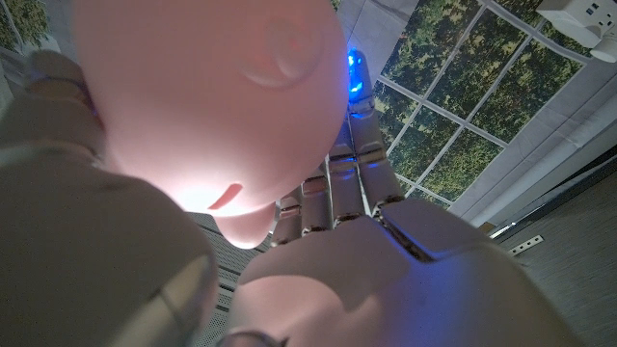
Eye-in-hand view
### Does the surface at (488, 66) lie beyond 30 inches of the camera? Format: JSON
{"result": false}

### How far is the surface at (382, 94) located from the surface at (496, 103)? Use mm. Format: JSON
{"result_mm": 292}

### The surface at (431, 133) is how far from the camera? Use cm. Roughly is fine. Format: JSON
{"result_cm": 60}

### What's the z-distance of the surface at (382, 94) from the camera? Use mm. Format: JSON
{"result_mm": 559}

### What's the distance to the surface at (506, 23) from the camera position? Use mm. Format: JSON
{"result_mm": 472}

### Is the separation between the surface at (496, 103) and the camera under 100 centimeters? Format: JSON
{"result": true}

